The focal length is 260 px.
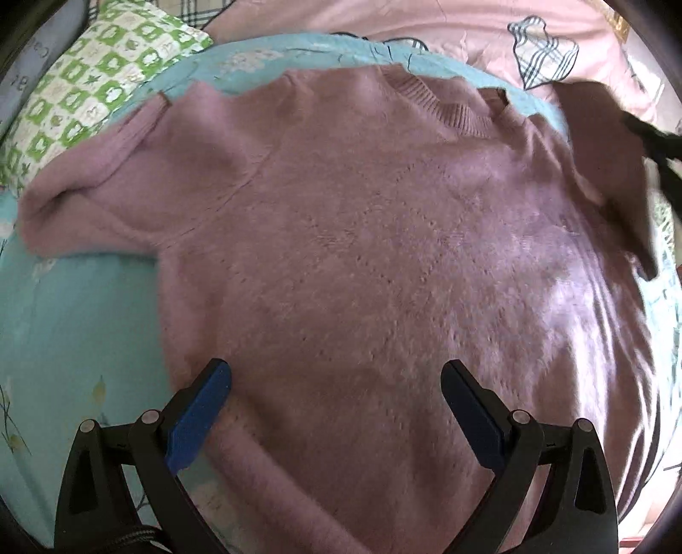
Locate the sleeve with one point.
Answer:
(610, 171)

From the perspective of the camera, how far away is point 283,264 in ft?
0.489

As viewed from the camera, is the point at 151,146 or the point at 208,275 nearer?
the point at 208,275

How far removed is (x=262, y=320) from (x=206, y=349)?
37mm

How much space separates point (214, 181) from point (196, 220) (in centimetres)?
3.8

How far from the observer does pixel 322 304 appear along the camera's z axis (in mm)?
140

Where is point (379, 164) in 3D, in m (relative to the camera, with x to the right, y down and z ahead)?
(0.032, -0.091, 0.183)

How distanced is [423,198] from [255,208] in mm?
117

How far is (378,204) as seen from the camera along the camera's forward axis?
169mm

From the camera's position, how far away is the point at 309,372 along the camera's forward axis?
0.417ft

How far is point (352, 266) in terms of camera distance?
0.149 metres

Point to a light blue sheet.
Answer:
[77,324]

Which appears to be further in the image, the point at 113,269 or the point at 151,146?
the point at 151,146

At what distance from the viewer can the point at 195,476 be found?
102 mm

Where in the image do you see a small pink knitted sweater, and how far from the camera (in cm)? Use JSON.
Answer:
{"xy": [362, 239], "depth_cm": 15.7}

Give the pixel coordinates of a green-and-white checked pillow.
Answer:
(98, 81)

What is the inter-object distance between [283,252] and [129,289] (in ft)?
0.403

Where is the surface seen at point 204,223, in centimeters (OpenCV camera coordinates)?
(-9.3, -4.2, 16.2)

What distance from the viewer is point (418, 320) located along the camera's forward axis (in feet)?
0.453

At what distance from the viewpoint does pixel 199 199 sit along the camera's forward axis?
0.171 meters
